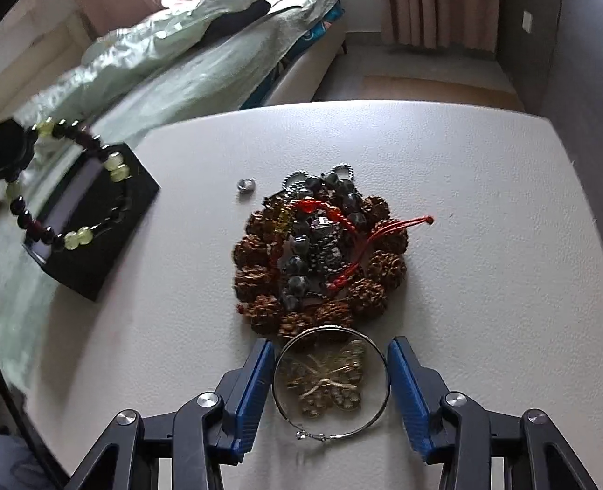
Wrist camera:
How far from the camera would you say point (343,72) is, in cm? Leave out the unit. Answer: 115.1
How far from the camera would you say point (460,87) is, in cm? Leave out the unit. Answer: 92.9
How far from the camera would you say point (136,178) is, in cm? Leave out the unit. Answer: 20.8
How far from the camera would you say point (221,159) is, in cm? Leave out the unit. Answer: 22.8
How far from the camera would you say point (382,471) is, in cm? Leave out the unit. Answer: 8.8
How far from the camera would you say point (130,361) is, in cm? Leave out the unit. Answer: 14.8
